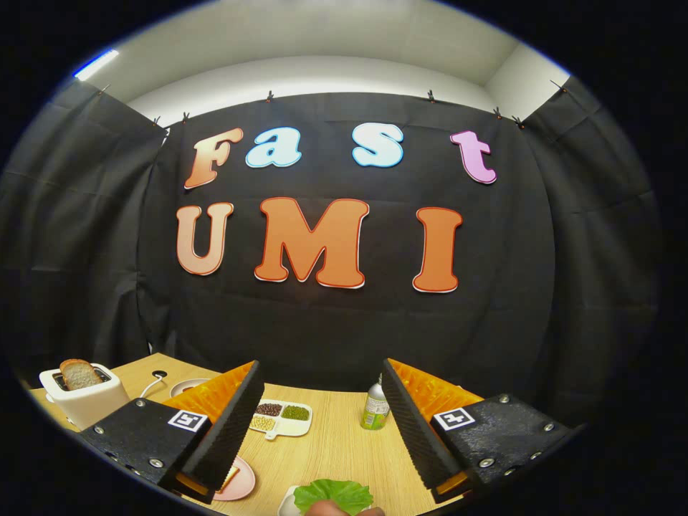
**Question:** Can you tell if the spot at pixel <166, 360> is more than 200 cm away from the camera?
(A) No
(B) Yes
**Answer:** A

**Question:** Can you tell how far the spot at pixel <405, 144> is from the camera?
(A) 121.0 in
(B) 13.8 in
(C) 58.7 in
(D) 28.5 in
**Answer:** D

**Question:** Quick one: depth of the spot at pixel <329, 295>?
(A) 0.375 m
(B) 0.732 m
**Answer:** B

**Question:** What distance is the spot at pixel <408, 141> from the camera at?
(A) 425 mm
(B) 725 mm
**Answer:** B

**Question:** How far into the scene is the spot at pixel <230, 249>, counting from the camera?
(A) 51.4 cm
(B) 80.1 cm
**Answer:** B

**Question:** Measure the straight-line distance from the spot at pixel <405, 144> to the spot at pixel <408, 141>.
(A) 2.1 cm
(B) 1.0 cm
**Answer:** A

